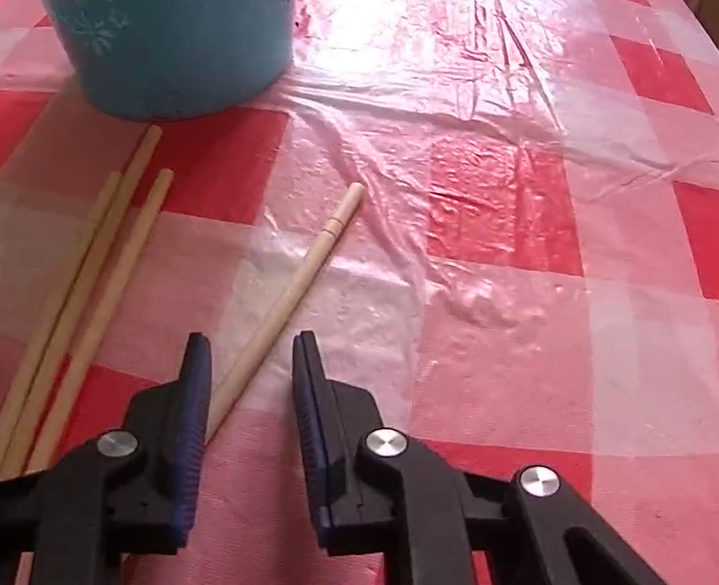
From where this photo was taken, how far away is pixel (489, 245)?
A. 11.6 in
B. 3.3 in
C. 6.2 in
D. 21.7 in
C
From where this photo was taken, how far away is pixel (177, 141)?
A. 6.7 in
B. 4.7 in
A
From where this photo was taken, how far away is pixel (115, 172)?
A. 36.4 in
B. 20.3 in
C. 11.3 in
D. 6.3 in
D
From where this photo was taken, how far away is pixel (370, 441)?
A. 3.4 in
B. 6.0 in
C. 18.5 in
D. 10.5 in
A
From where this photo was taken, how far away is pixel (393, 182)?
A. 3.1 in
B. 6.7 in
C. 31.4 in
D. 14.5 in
B
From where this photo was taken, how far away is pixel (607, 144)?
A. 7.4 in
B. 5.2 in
A
